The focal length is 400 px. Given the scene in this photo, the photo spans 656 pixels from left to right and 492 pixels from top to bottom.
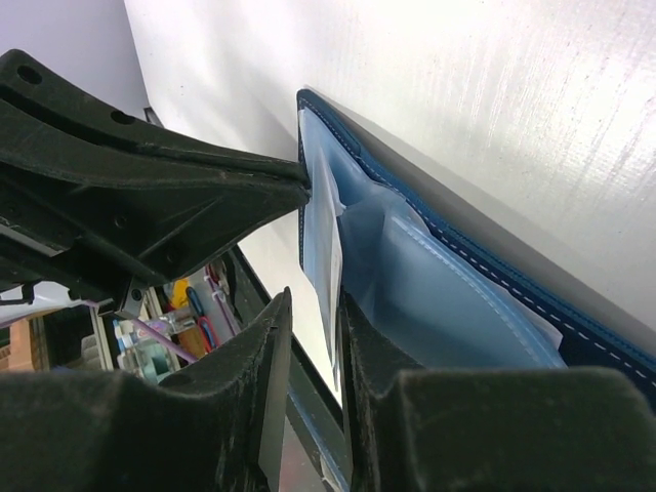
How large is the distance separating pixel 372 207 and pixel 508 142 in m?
0.05

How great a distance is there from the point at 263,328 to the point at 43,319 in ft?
9.66

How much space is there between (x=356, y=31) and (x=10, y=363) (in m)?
2.78

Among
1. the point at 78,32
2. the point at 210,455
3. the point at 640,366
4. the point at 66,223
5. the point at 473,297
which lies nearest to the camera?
the point at 210,455

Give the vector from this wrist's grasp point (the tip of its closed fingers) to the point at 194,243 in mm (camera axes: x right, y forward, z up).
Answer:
(-59, 44, 22)

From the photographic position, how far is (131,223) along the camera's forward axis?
0.571ft

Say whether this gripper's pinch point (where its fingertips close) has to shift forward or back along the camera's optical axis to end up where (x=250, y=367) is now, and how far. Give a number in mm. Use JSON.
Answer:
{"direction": "back", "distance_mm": 67}

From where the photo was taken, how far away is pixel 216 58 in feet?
0.85

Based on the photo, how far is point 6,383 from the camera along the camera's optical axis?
0.03 m

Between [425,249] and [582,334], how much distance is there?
44 millimetres

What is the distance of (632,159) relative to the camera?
71 millimetres

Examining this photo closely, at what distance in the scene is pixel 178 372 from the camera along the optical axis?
0.08 meters

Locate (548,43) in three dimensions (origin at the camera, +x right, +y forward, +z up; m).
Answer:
(0.043, 0.078, 0.040)

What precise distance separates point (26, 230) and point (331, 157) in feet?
0.37

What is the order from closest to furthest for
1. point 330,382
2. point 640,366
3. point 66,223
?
point 640,366
point 66,223
point 330,382

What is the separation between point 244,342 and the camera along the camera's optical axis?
0.10 m

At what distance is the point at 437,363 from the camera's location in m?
0.12

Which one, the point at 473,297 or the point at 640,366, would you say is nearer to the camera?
the point at 640,366

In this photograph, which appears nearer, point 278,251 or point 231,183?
point 231,183

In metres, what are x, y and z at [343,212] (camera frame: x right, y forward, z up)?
(0.004, 0.136, 0.012)

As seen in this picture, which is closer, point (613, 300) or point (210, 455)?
point (210, 455)

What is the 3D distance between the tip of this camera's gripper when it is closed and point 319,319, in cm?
9.7

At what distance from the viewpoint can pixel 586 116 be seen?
7.6cm

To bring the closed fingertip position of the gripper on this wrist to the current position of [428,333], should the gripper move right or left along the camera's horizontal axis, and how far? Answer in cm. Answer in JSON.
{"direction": "right", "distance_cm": 3.6}

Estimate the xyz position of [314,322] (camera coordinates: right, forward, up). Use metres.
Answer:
(-0.010, 0.253, -0.046)

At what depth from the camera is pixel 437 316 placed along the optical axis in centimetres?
11.8
